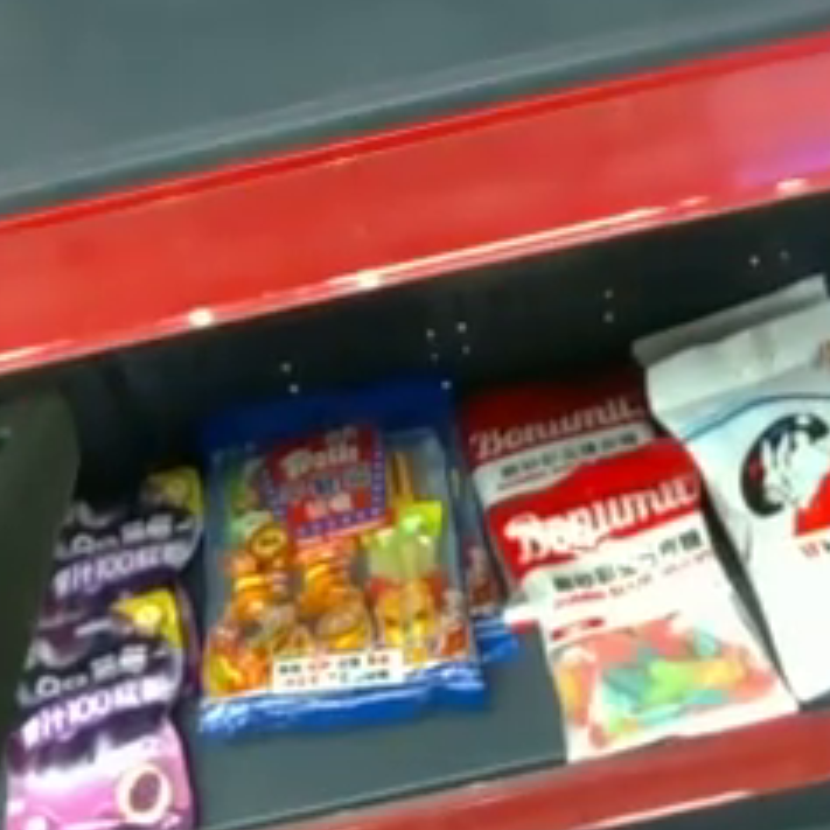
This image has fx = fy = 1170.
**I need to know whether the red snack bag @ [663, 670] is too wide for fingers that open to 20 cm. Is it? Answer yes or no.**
No.

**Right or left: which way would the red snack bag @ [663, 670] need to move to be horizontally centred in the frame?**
left

